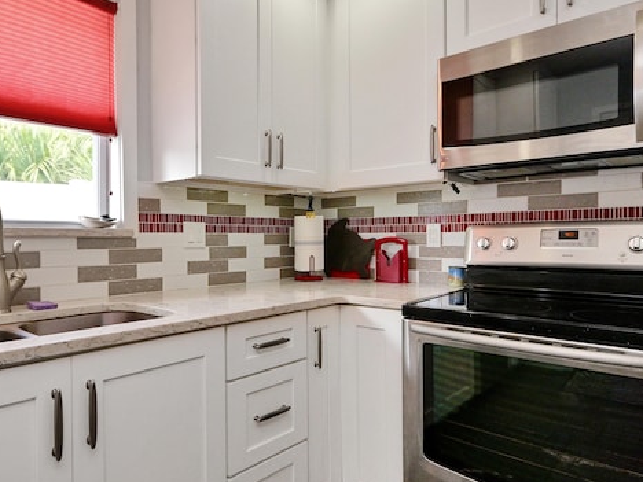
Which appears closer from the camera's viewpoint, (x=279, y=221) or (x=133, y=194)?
(x=133, y=194)

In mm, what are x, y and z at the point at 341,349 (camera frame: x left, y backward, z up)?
(-73, -1814, -430)

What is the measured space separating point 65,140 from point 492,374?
5.69ft

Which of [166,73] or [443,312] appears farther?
[166,73]

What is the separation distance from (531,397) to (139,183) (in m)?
1.59

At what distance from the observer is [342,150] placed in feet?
7.36

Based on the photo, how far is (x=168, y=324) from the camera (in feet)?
3.95

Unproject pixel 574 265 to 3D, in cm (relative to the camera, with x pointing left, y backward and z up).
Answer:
(-83, -159, -8)

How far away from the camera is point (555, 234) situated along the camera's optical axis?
1.64 m

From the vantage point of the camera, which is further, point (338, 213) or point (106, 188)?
point (338, 213)

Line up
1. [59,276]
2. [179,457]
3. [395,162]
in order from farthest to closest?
[395,162], [59,276], [179,457]

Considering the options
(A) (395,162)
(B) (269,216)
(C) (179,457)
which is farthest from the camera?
(B) (269,216)

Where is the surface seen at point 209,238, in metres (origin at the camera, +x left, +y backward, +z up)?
(0.54, -2.12, 0.01)

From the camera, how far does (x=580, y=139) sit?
60.1 inches

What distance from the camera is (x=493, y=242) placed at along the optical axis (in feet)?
5.73

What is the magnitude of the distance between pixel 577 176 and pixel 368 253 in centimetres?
97

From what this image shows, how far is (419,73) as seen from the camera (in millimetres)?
1984

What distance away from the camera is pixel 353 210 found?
8.31 ft

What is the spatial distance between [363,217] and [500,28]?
1.08 m

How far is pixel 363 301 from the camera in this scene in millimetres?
1731

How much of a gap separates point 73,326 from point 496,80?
172 cm

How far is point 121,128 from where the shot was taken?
5.90ft

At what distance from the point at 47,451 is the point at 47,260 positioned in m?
0.80
